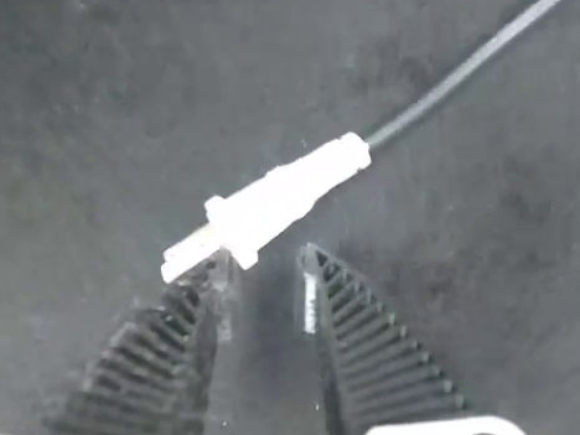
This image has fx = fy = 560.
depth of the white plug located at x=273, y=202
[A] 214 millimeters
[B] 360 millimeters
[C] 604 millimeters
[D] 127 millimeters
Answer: D
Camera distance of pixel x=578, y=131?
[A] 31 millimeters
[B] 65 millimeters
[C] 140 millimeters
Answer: C
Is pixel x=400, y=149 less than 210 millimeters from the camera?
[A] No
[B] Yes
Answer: B
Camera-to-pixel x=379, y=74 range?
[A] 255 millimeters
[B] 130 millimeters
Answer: B
